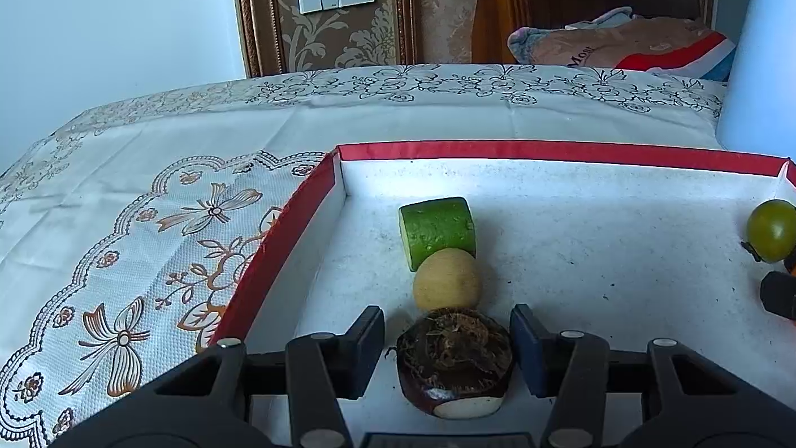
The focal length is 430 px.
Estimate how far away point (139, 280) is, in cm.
19.4
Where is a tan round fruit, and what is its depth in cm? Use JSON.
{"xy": [446, 280], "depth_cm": 16.2}
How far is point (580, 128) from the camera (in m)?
0.347
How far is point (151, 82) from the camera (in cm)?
66.2
